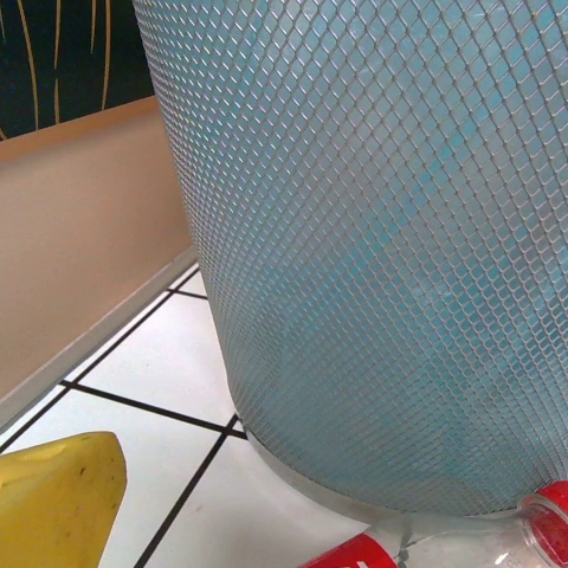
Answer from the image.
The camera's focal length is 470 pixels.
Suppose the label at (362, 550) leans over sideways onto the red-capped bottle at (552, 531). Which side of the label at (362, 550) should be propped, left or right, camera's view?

right

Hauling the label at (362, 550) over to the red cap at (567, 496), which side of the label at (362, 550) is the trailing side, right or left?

left

